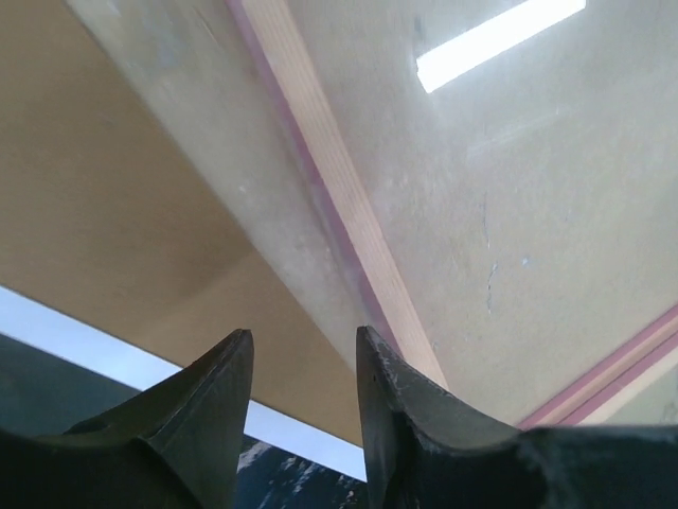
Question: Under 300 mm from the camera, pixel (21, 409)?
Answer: Yes.

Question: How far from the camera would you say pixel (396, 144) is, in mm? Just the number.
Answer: 205

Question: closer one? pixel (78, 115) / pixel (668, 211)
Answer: pixel (78, 115)

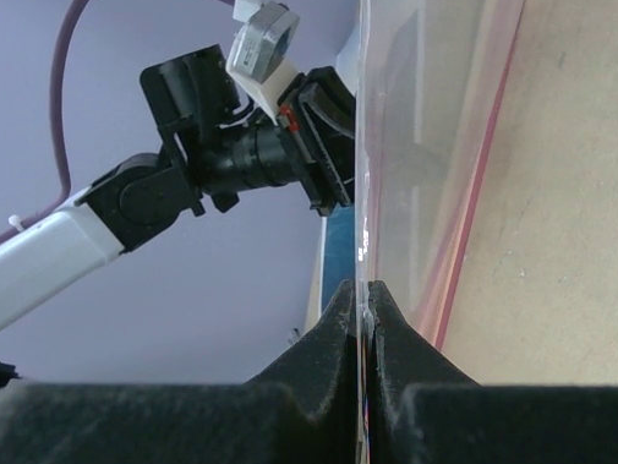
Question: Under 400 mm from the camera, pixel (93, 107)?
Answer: No.

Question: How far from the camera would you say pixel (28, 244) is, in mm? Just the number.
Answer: 435

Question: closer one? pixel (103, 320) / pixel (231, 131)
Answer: pixel (231, 131)

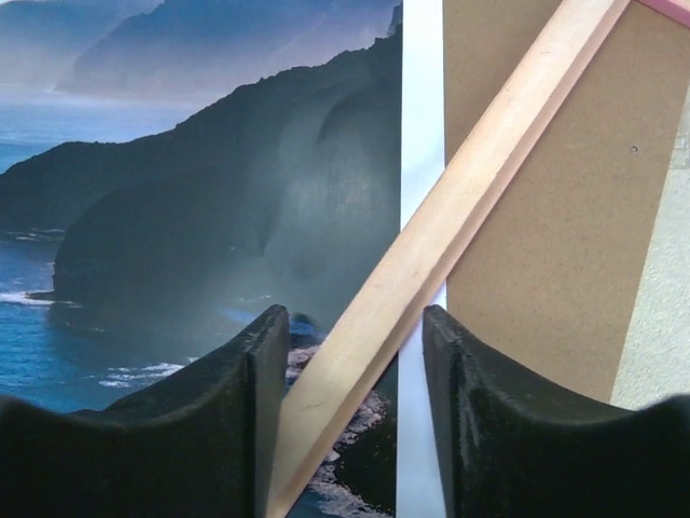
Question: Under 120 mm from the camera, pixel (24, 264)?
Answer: No.

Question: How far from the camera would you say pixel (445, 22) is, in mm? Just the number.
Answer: 186

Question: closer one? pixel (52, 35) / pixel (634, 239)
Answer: pixel (634, 239)

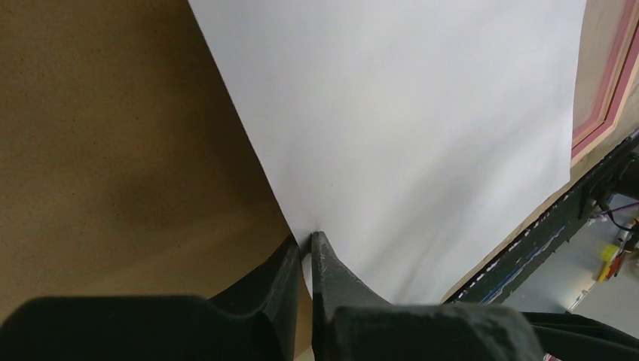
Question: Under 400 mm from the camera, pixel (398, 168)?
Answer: Yes.

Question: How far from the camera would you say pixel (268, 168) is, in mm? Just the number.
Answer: 137

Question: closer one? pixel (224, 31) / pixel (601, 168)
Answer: pixel (224, 31)

